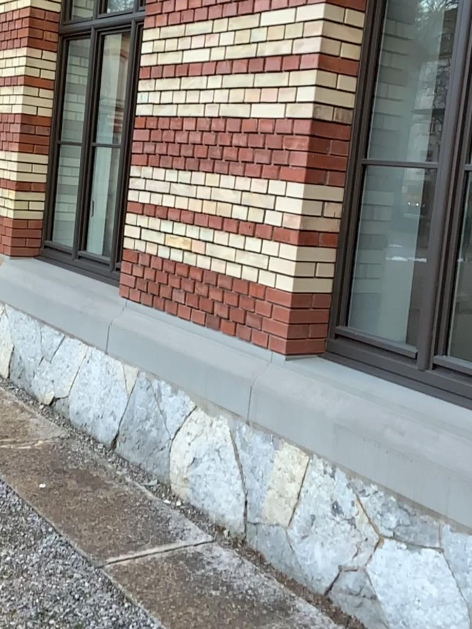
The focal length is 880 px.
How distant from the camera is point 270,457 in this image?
3860mm

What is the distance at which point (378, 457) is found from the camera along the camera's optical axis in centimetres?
333

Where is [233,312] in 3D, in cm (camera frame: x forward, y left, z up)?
(424, 1, 1)

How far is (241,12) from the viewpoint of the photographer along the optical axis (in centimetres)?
413

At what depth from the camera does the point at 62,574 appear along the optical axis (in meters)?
3.56

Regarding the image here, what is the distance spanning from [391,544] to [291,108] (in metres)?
1.86

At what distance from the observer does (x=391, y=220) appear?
4.21 metres

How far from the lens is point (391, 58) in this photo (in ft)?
13.4

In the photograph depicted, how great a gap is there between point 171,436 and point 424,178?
1.78 meters

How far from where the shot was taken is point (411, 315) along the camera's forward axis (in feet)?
12.3

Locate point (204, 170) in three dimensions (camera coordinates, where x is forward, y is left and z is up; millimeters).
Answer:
(4412, 161, 726)

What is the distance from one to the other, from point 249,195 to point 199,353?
81 cm

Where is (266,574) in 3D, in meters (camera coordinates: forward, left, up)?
(3.78, -0.12, -1.07)

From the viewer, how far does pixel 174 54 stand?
4.63m

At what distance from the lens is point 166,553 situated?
3.83 m
